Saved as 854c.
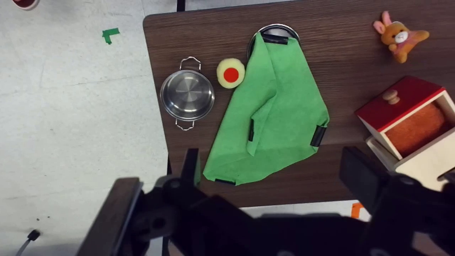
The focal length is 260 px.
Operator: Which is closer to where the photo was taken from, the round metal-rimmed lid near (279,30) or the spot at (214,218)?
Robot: The spot at (214,218)
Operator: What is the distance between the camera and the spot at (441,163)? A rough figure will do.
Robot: 47 centimetres
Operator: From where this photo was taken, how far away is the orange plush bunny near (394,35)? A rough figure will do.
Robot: 46 centimetres
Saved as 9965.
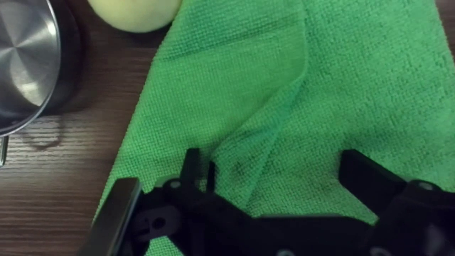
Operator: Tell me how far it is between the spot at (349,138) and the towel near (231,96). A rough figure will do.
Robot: 7 centimetres
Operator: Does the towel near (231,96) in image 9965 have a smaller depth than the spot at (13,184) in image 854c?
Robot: Yes
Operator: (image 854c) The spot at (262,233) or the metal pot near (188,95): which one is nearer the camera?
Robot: The spot at (262,233)
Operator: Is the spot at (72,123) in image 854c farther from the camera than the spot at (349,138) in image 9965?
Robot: Yes
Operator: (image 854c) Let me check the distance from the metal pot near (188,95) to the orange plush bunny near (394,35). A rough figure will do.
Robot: 39 centimetres
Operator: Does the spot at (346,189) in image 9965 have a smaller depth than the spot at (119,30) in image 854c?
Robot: Yes
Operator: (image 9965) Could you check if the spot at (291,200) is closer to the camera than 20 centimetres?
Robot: Yes
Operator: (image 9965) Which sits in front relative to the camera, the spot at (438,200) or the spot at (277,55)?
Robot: The spot at (438,200)
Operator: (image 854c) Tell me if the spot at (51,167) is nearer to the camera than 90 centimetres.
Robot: No
